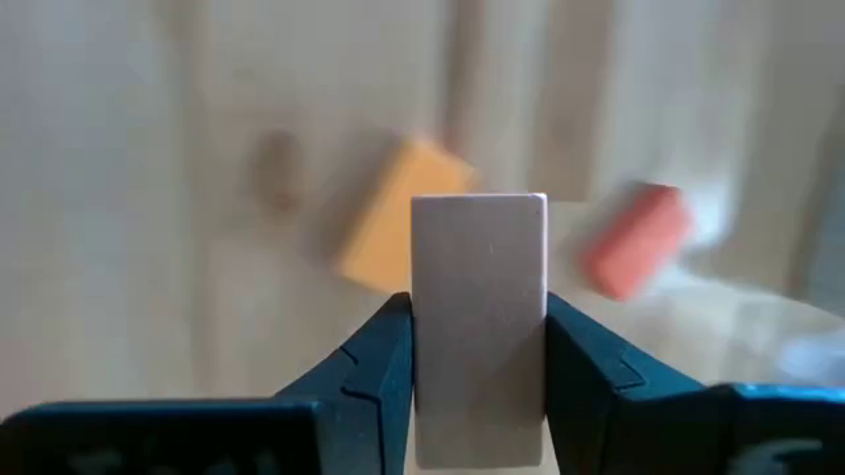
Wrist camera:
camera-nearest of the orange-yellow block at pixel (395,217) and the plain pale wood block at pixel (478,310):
The plain pale wood block
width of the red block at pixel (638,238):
38 mm
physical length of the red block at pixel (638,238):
66 mm
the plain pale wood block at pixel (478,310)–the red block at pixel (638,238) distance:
159 mm
